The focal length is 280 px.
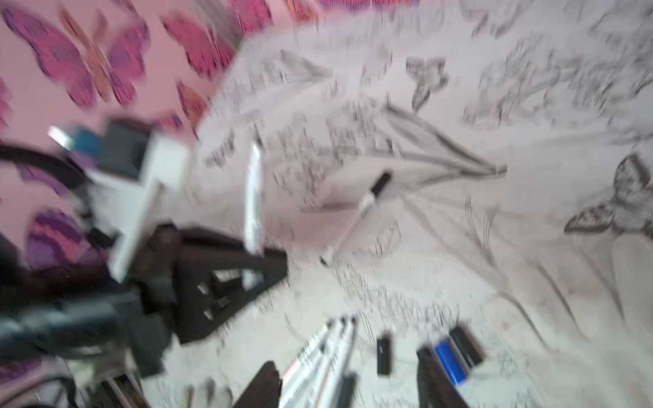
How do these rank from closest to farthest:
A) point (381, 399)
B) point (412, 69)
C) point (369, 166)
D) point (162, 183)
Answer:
point (162, 183)
point (381, 399)
point (369, 166)
point (412, 69)

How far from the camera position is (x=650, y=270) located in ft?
0.663

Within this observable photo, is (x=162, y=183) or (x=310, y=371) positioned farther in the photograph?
(x=310, y=371)

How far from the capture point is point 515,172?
289mm

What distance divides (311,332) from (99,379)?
42.3cm

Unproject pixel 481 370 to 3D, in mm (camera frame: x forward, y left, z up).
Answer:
(238, -138, -138)

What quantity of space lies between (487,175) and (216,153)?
0.514 metres

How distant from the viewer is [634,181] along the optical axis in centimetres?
23.3

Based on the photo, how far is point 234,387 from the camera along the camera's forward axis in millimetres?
368

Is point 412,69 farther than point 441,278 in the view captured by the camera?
Yes

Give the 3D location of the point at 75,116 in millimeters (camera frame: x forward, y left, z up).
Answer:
(596, 482, 156)

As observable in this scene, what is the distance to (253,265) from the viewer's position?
0.711 feet

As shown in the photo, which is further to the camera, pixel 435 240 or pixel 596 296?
pixel 435 240

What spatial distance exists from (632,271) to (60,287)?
41.1cm

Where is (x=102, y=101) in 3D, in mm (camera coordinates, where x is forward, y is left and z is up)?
(620, 451, 191)

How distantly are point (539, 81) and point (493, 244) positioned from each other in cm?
18.9

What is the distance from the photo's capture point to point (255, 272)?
225mm

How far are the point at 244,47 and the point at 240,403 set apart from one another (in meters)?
0.800

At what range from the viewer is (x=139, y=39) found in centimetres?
65.0

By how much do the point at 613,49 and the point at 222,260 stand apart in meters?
0.428

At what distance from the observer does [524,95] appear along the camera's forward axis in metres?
0.316

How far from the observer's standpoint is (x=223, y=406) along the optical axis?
14.23 inches

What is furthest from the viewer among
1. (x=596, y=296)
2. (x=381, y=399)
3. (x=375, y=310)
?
(x=375, y=310)
